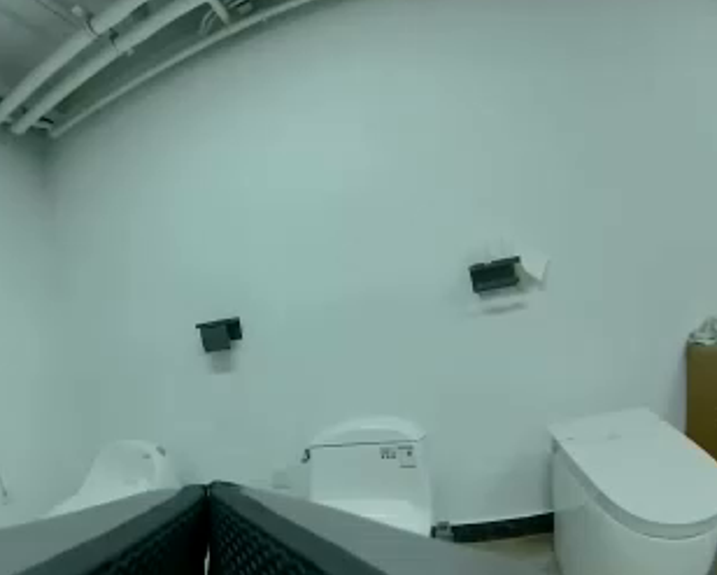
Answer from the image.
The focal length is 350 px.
How far from the camera would you say the point at (8,180) is, in m? Roughly is fine. 1.3
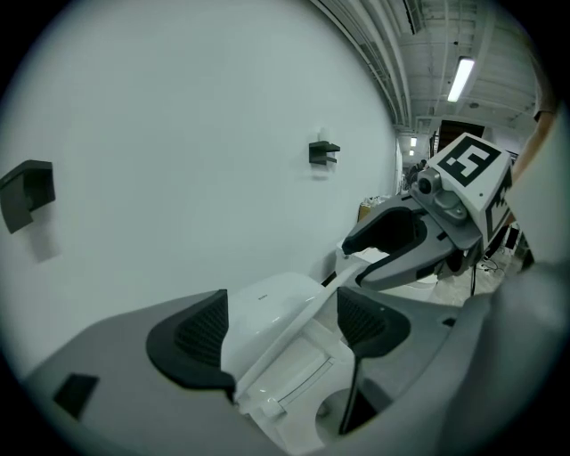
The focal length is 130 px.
How far from the camera would you say the point at (312,127) is, in m? Roughly is fine. 0.6
